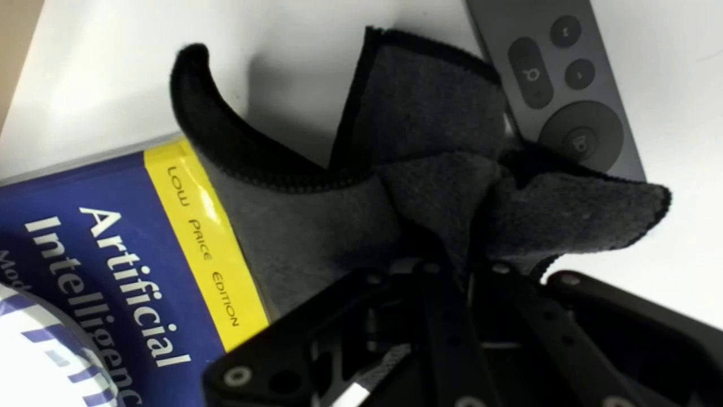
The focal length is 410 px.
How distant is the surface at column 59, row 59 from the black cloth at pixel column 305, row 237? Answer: 6.2 inches
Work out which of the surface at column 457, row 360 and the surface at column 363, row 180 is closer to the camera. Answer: the surface at column 457, row 360
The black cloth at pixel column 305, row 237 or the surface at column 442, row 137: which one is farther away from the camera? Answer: the surface at column 442, row 137
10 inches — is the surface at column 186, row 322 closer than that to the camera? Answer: yes
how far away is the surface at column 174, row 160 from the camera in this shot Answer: 6.2 inches
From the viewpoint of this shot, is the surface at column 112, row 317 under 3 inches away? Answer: no
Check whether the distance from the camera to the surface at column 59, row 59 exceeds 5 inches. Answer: yes
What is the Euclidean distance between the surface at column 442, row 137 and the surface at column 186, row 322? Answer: 5.3 inches
